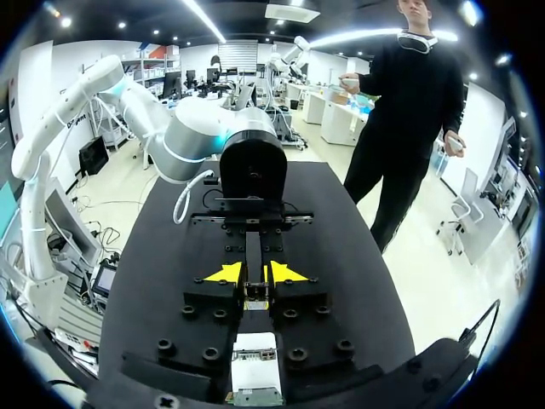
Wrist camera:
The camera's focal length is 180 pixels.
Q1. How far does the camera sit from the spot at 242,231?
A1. 17.0 cm

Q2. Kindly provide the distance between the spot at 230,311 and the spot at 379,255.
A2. 45.7 cm

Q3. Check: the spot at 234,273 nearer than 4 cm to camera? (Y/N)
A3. N

